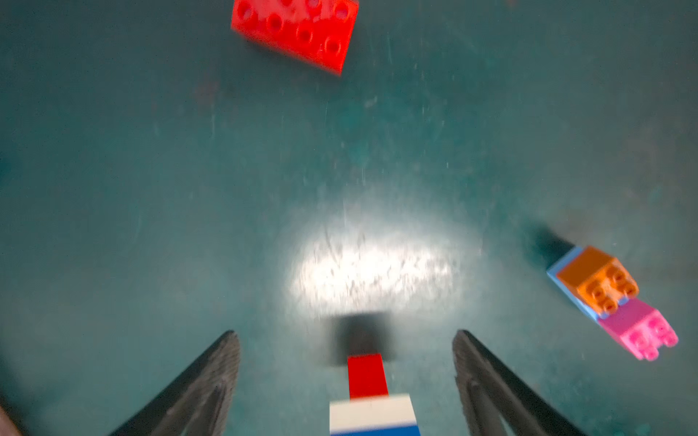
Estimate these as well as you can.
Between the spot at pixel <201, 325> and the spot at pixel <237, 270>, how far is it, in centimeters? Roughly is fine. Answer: roughly 6 cm
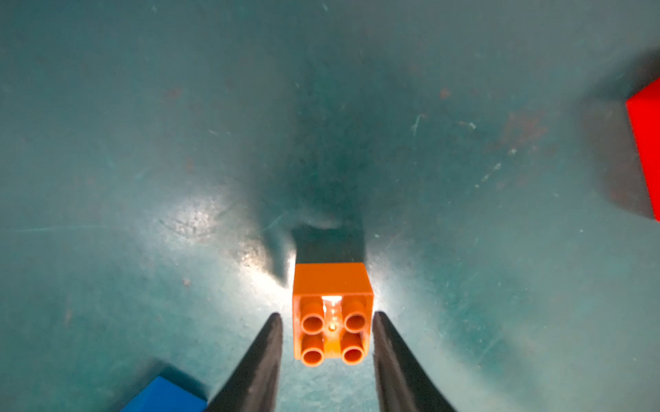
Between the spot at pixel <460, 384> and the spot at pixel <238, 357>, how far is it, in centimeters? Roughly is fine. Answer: roughly 13 cm
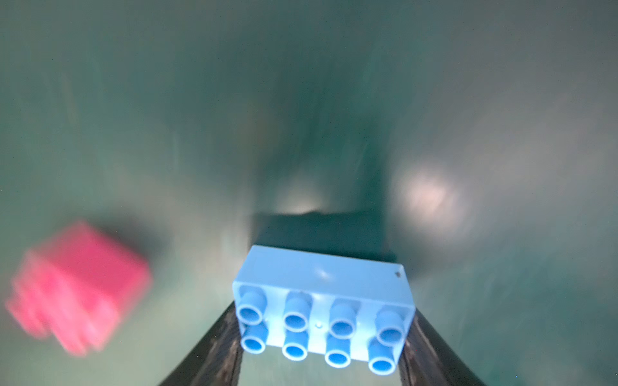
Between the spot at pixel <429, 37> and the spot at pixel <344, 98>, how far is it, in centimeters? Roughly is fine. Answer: roughly 3 cm
